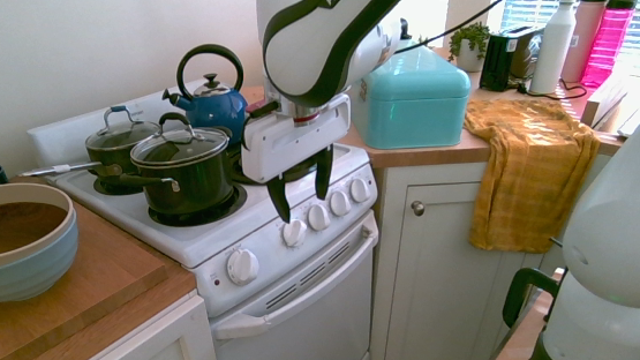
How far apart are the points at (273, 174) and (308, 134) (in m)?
0.077
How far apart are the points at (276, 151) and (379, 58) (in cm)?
18.0
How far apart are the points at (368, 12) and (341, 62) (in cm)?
5.2
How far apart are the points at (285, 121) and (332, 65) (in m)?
0.177
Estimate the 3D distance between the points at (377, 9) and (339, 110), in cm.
28.7
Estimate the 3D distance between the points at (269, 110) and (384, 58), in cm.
15.8
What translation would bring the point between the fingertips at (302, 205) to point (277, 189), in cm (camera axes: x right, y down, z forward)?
-4.2, -1.8, -7.1
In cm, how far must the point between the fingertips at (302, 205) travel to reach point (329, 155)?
9.1
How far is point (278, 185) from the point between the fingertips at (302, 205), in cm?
9.1
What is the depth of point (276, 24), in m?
0.456
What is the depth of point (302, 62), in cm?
44.8
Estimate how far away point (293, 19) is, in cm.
43.9
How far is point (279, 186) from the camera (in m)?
0.669
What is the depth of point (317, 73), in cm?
45.0
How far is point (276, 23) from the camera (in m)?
0.457
